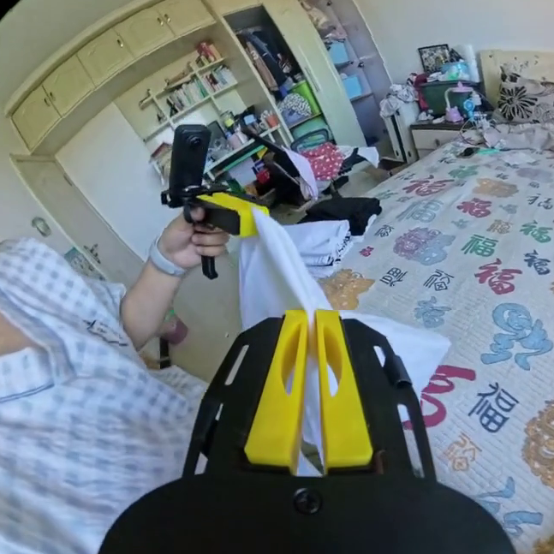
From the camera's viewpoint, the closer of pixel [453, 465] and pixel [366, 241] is pixel [453, 465].
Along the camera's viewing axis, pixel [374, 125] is 247.5 centimetres out.
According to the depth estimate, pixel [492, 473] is 17.7 centimetres from the camera.
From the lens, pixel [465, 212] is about 61.9 centimetres away.
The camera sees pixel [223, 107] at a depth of 225.1 centimetres.
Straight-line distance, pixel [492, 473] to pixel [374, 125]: 323.6 centimetres.
